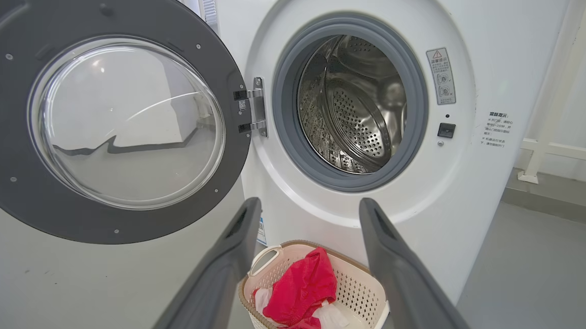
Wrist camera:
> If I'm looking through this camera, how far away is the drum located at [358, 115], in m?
I'd estimate 0.76m.
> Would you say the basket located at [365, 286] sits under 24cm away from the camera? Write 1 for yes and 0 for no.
0
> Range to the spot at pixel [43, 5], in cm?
Approximately 32cm.
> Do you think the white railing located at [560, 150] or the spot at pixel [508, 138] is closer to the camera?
The spot at pixel [508, 138] is nearer.
